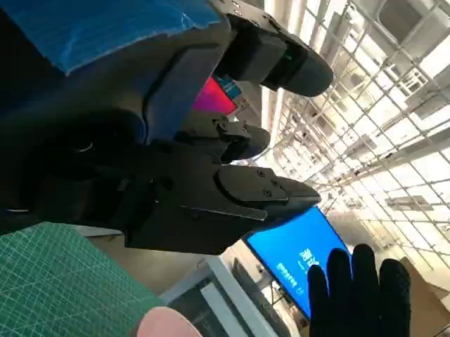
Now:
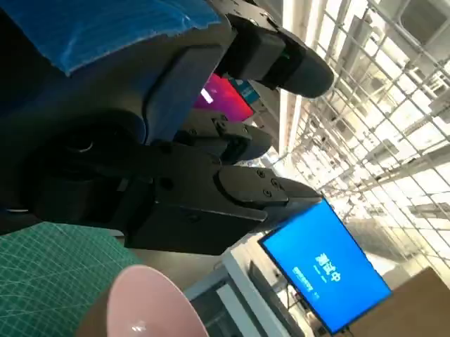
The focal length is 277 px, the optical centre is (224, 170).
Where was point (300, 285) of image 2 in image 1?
[284, 281]
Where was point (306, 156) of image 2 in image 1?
[287, 152]
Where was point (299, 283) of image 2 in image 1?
[284, 280]
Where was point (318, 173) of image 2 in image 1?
[299, 168]
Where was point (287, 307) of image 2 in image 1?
[271, 303]
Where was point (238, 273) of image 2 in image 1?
[222, 271]
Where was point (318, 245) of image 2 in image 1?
[303, 240]
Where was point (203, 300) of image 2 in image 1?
[186, 299]
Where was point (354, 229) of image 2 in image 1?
[334, 223]
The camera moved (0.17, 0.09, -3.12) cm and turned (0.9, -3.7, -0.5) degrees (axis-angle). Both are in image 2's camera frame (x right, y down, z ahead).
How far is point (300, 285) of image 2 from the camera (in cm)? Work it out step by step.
In image 1: (284, 281)
Lens distortion: small
Corrected for the turn = (284, 281) rotated by (-0.9, 3.7, 0.5) degrees = (302, 289)
Shift in y = 289 - 285 = 4 px, too small to triangulate
Estimated depth ≈ 119.4 cm
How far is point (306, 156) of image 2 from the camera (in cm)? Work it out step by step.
In image 1: (287, 152)
Lens distortion: small
Corrected for the turn = (287, 152) rotated by (-0.9, 3.7, 0.5) degrees = (306, 157)
Shift in y = 157 - 156 = 1 px, too small to triangulate
Estimated depth ≈ 521.3 cm
